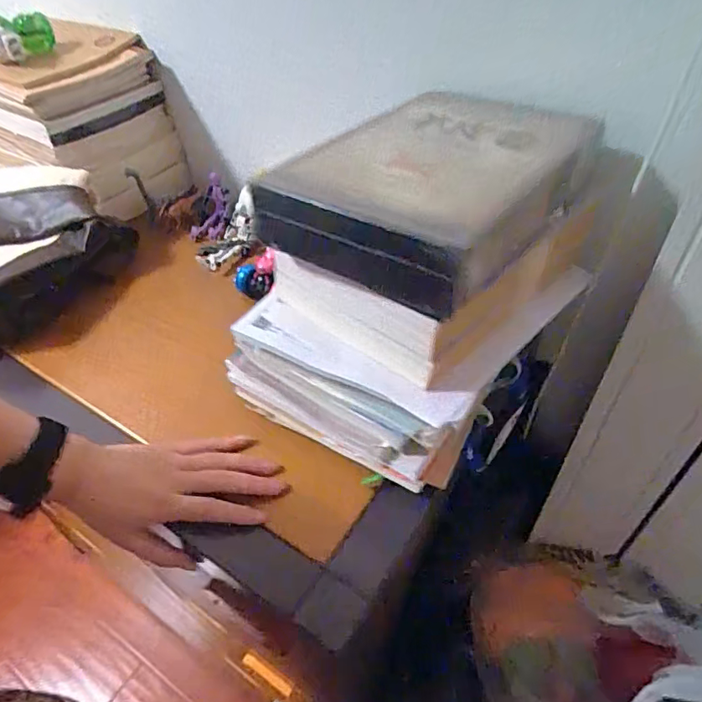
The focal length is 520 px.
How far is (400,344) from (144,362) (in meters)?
0.354

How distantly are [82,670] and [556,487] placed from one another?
1.069 metres

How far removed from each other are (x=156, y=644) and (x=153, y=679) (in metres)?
0.068

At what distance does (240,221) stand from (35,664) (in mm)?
1064

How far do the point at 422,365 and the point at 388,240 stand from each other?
97 mm

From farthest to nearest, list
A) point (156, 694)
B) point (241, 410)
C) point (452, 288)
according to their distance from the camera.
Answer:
1. point (156, 694)
2. point (241, 410)
3. point (452, 288)

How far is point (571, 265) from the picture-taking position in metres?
0.473

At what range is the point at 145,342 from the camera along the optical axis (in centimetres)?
62.3

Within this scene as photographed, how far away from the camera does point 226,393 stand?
1.952 ft

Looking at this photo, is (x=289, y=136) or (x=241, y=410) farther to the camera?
(x=289, y=136)

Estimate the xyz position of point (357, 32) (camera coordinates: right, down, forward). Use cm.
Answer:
(0.4, -22.7, 37.4)

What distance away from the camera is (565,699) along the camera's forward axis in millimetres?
647

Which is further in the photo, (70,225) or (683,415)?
(70,225)

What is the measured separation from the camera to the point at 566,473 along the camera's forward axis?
63.7 cm

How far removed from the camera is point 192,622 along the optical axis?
1.173m

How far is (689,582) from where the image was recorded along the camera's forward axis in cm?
62.5

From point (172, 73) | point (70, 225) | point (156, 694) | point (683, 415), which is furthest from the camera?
point (156, 694)

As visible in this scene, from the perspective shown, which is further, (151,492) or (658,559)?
(658,559)

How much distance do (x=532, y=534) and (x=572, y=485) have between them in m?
0.101

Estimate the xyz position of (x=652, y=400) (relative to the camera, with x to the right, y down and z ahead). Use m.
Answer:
(0.291, 0.047, 0.505)

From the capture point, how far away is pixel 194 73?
68.8 cm

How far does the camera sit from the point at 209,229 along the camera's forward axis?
0.731 meters

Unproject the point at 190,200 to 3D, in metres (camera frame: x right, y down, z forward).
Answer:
(-0.237, -0.223, 0.776)
